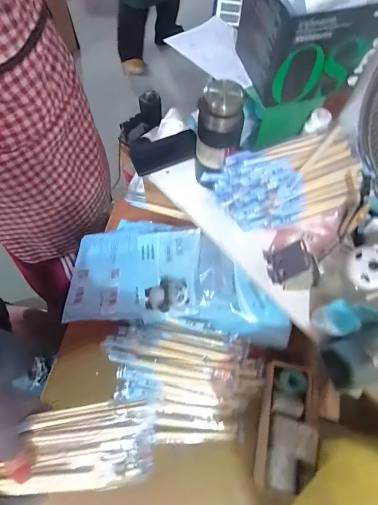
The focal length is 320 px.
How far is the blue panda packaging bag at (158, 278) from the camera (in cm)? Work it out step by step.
Edge pixels: (72, 274), (233, 268)
Physical span: about 34.5 cm
Span in pixels = sqrt((233 - 72)^2 + (274 - 268)^2) = 161 px
Depth = focal length * physical span / span in pixels = 320 * 34.5 / 161 = 68.6 cm
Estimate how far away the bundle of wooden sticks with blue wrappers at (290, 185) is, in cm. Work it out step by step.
Edge pixels: (216, 200), (359, 162)
Physical span: about 27.7 cm
Span in pixels = sqrt((359 - 216)^2 + (200 - 162)^2) = 148 px
Depth = focal length * physical span / span in pixels = 320 * 27.7 / 148 = 59.9 cm
